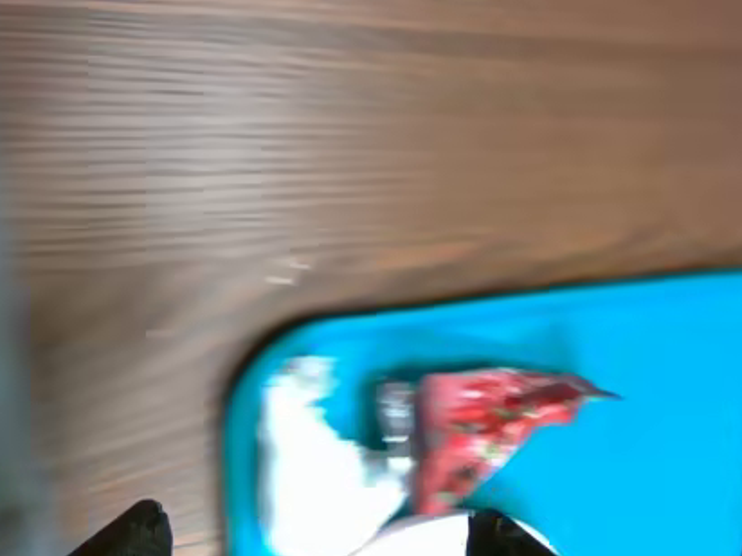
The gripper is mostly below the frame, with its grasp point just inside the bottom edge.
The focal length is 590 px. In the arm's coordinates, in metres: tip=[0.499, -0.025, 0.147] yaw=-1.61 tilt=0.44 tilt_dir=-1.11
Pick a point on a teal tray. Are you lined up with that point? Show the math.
Teal tray: at (633, 483)
Going straight down, the gripper lands at: (171, 320)
Gap right in the image ≈ 0.275 m
Gap up in the image ≈ -0.126 m
Image right, in the arm's axes = (cos(yaw), sin(yaw)) = (cos(-1.61), sin(-1.61)) = (-0.039, -0.999)
Image up, in the arm's axes = (-sin(yaw), cos(yaw)) = (0.999, -0.039)
Move = gap right × image right + gap up × image up = 0.275 × (-0.039, -0.999) + (-0.126) × (0.999, -0.039) = (-0.137, -0.270) m
Goal = tip + move = (0.499, -0.025) + (-0.137, -0.270) = (0.362, -0.295) m
Distance to move = √((-0.137)² + (-0.270)²) = 0.303 m
Lined up (within 0.02 m)? 0.303 ≥ 0.02, so no
